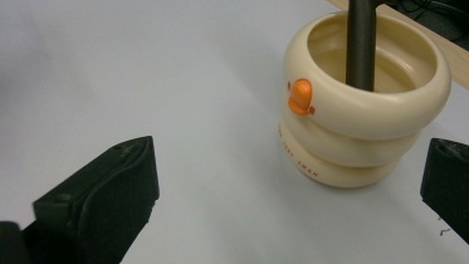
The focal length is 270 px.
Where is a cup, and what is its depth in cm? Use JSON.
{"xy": [357, 122], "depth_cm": 14.9}
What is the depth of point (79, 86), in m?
0.281
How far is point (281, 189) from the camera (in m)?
0.216
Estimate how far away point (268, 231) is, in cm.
19.7
